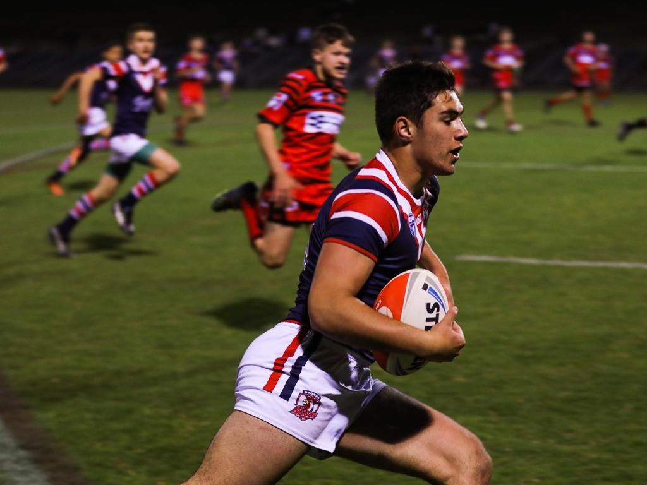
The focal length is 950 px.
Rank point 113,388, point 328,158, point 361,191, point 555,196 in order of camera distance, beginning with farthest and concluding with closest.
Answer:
point 555,196 > point 328,158 > point 113,388 > point 361,191

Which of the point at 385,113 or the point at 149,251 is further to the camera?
the point at 149,251

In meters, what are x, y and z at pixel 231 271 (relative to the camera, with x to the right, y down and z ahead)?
(-0.83, 0.26, 8.62)

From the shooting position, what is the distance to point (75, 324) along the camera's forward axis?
6.94 m

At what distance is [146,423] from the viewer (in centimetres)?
503

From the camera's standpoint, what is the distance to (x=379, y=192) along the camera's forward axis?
298 centimetres

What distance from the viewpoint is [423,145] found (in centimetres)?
309

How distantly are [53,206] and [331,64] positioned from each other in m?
6.83

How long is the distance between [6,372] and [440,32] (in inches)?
1715

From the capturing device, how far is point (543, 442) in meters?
4.72

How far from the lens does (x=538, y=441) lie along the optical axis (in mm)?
4734

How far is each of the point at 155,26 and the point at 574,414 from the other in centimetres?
5267

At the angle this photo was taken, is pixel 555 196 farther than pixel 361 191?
Yes

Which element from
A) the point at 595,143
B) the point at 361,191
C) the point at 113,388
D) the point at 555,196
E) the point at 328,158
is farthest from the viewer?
the point at 595,143

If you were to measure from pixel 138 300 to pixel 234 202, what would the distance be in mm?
1238

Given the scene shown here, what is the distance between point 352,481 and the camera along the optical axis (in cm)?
437

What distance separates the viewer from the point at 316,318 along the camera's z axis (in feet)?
9.52

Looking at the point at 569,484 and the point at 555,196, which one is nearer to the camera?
the point at 569,484

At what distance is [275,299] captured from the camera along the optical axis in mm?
7621

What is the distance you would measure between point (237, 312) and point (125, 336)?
970 mm

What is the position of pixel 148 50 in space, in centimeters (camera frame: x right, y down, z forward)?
(-181, -198, 987)

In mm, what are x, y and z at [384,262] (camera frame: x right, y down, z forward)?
(200, 65, 3133)

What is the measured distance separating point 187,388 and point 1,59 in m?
6.94
